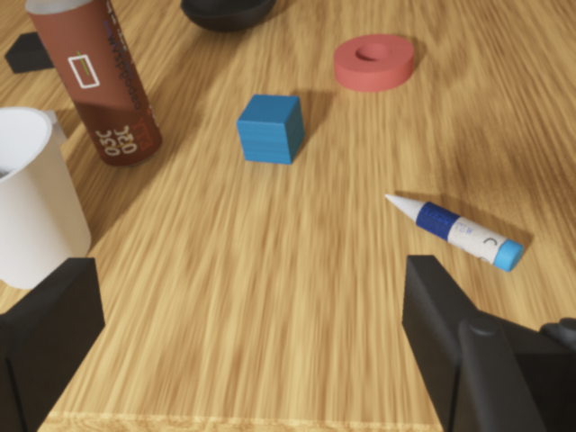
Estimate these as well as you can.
### Checking: how far is the point at [515, 128] from my camera right now?
(A) 0.379 m
(B) 0.554 m
(C) 0.259 m
(A) 0.379 m

### Checking: how far is the block at [271, 129] from my camera right now?
(A) 0.363 m
(B) 0.175 m
(C) 0.084 m
(D) 0.755 m
(A) 0.363 m

### Checking: how far is the cup at [35, 201] from my camera right now?
(A) 0.131 m
(B) 0.287 m
(B) 0.287 m

### Checking: how far is the bowl at [226, 8] from my camera right now?
(A) 0.152 m
(B) 0.302 m
(C) 0.076 m
(D) 0.602 m
(D) 0.602 m

### Checking: how far is the marker at [462, 232] from my camera right now?
(A) 0.136 m
(B) 0.294 m
(B) 0.294 m

### Checking: how far is the point at [102, 40] from my camera right now?
(A) 0.619 m
(B) 1.130 m
(C) 2.061 m
(D) 0.339 m
(D) 0.339 m

### What's the distance to the point at [141, 193] from the camera position?
(A) 0.384 m
(B) 0.087 m
(C) 0.183 m
(D) 0.807 m
(A) 0.384 m

### Measure how far the can at [99, 77] and the point at [174, 102] are from each other.
(A) 0.075 m
(B) 0.027 m
(C) 0.126 m
(D) 0.045 m
(C) 0.126 m

